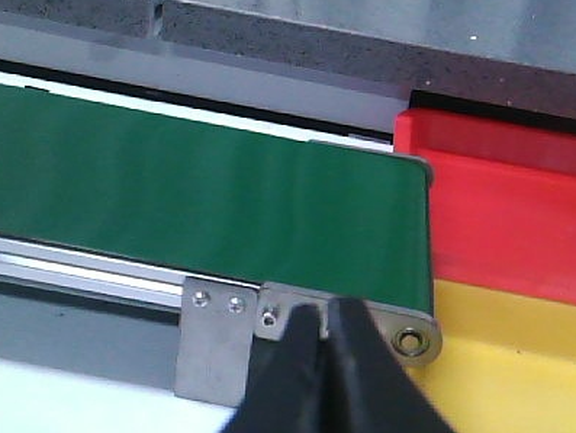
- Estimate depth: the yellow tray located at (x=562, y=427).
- 355 mm.
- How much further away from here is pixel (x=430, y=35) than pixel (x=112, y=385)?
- 241 mm.
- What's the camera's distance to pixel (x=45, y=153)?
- 389 mm.
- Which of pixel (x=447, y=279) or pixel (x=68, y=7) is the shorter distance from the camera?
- Pixel (x=447, y=279).
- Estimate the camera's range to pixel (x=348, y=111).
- 618 mm.
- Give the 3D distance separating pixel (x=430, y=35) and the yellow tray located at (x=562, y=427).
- 348 mm.
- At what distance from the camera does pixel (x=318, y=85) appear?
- 606 mm.
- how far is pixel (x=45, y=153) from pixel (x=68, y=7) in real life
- 256 mm.
